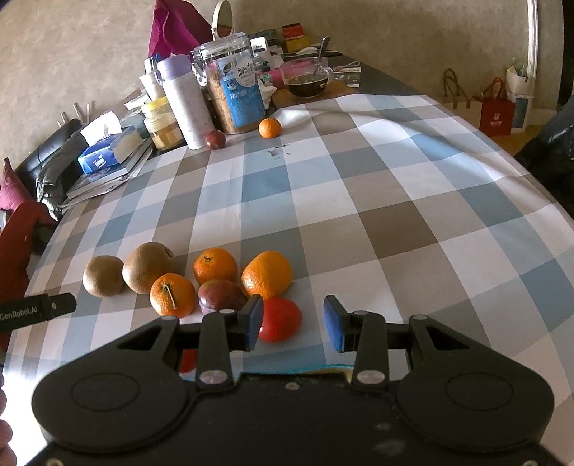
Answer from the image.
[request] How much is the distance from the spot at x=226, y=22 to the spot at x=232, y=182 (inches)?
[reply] 26.6 inches.
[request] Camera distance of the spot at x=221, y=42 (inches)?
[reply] 14.0 inches.
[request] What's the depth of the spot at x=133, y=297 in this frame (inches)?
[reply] 10.2 inches.
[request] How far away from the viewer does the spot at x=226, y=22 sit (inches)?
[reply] 24.9 inches.
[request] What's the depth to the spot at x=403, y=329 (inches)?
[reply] 3.4 inches.
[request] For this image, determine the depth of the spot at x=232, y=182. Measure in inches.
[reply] 14.5 inches.
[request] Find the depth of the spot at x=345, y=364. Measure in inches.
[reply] 6.5 inches.
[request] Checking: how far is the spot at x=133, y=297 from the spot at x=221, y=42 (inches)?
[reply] 16.4 inches.
